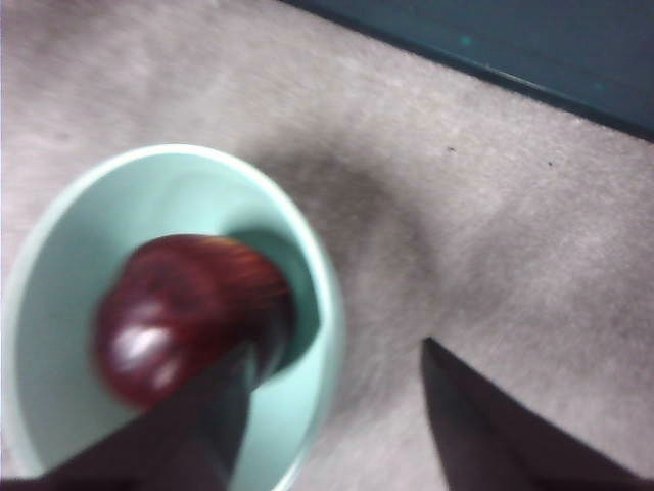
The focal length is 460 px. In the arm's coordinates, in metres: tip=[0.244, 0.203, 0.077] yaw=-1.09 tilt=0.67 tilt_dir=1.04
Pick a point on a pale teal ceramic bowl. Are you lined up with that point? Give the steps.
Pale teal ceramic bowl: pixel (153, 191)
Where the gripper would land, going straight down: (338, 354)
Offset right in the image ≈ -0.076 m
Offset up in the image ≈ 0.055 m
Image right, in the arm's axes = (cos(yaw), sin(yaw)) = (cos(-1.09), sin(-1.09)) = (0.462, -0.887)
Image up, in the arm's axes = (-sin(yaw), cos(yaw)) = (0.887, 0.462)
Move = offset right × image right + offset up × image up = -0.076 × (0.462, -0.887) + 0.055 × (0.887, 0.462) = (0.014, 0.093) m
Goal = tip + move = (0.244, 0.203) + (0.014, 0.093) = (0.258, 0.296) m
Distance to move = √(0.014² + 0.093²) = 0.094 m
Lined up (within 0.02 m)? 0.094 ≥ 0.02, so no
